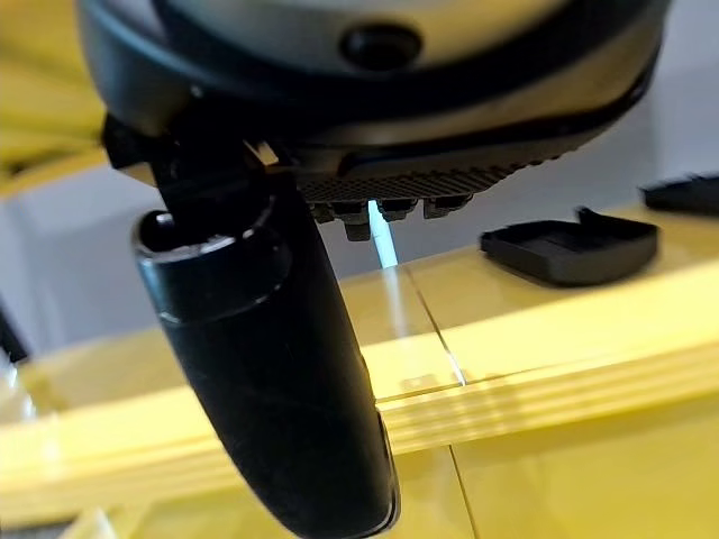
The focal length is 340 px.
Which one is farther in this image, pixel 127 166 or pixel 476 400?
pixel 476 400

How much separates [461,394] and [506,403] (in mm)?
35

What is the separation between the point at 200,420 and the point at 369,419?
0.932 feet

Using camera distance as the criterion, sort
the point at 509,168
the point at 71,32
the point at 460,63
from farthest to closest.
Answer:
the point at 71,32
the point at 509,168
the point at 460,63

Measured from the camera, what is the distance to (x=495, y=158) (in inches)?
2.45

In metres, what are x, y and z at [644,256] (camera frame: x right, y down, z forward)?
(0.295, -0.024, 0.348)

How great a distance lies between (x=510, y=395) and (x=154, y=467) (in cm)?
29.7

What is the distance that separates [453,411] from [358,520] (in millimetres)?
202

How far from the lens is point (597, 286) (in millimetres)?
350

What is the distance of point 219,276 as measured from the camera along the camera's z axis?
5.3 cm

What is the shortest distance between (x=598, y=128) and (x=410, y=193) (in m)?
0.04

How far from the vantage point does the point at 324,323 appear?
0.206 ft

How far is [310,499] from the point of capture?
71 millimetres

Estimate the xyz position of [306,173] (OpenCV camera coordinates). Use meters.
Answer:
(-0.009, -0.019, 0.061)

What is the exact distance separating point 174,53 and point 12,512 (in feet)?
1.52

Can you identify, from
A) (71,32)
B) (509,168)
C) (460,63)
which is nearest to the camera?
(460,63)

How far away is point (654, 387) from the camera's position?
24.9 cm

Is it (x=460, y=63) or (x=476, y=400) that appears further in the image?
(x=476, y=400)

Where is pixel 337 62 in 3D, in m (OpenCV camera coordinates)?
(-0.003, -0.028, 0.043)

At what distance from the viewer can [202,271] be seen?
52 mm

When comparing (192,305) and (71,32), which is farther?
(71,32)

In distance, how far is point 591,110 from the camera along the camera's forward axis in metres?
0.05

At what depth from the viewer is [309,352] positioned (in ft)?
0.20
